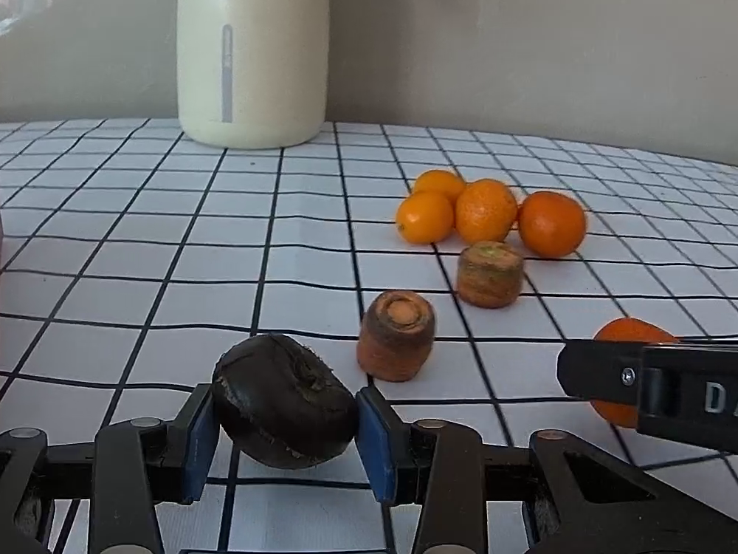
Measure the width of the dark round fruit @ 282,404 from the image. Around 3.8 centimetres
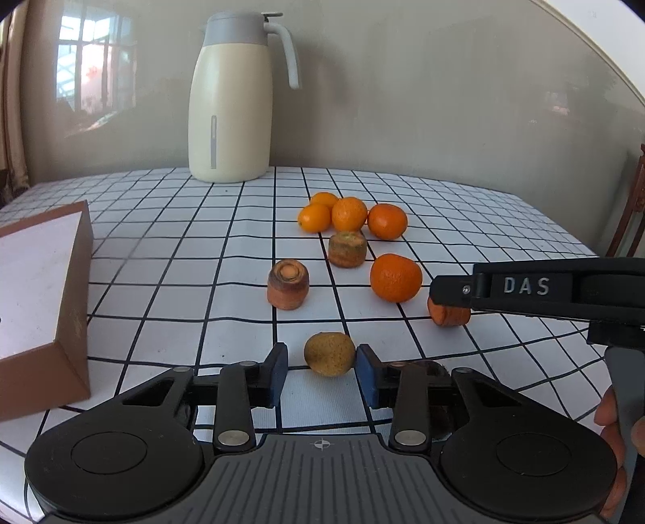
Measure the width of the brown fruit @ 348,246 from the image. Around 3.3 centimetres
